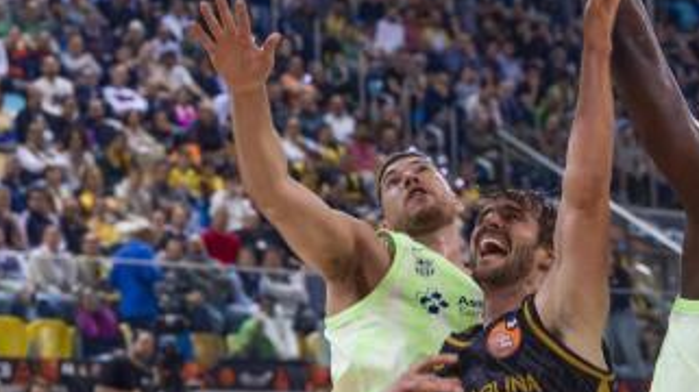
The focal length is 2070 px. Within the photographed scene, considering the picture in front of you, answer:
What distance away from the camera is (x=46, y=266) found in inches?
584

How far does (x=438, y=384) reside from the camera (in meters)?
5.41

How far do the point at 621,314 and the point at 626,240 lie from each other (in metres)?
1.42

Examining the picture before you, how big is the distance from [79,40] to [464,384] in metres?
13.8

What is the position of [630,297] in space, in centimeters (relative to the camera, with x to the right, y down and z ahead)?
(236, 85, 1731)

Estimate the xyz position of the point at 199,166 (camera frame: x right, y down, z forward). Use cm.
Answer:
(-131, -26, 1816)

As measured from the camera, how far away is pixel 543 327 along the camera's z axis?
18.0 feet

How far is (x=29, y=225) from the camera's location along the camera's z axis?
16.0 meters

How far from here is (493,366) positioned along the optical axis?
556cm

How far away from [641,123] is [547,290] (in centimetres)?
77

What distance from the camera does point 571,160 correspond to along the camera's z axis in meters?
5.25

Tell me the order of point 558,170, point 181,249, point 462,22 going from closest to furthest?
point 181,249, point 558,170, point 462,22

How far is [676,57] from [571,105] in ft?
10.2

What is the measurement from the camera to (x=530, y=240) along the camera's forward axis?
19.1 ft

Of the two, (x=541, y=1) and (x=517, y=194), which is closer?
(x=517, y=194)

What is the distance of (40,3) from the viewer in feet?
64.3

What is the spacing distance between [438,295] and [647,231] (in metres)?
12.6

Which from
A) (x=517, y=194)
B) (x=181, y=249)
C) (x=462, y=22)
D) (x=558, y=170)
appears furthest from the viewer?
(x=462, y=22)

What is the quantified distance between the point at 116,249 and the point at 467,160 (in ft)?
20.9

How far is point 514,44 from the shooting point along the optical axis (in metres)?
24.5

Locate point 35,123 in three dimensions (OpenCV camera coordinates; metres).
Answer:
(-2.57, -0.60, 17.16)

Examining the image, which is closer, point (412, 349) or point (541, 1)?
point (412, 349)
